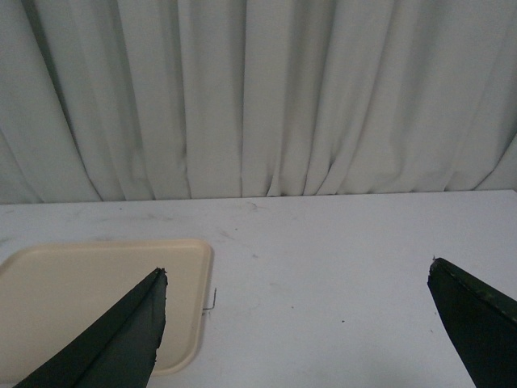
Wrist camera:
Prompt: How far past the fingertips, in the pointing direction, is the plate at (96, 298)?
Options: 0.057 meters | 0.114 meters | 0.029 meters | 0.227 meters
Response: 0.227 meters

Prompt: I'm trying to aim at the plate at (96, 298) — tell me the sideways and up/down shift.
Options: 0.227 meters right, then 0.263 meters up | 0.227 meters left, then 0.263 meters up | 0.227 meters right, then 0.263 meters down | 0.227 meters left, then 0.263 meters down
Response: 0.227 meters left, then 0.263 meters down

